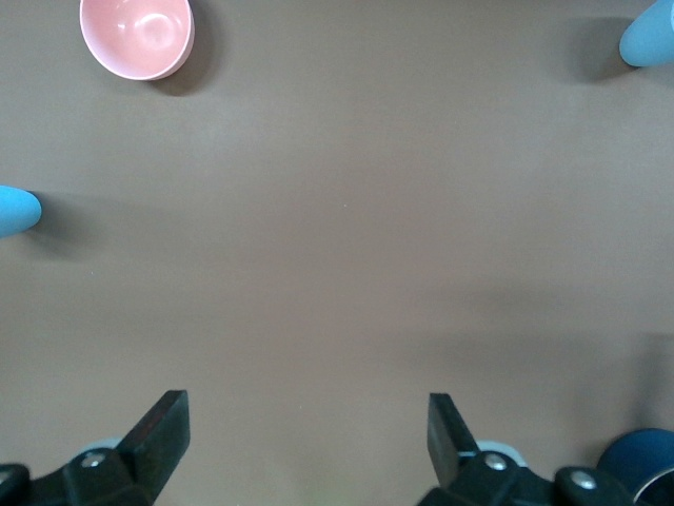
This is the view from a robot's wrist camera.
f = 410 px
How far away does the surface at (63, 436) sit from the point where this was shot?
65.4 cm
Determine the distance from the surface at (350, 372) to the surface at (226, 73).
45.7 cm
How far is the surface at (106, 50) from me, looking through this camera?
50.7 cm
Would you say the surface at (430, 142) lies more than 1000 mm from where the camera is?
no
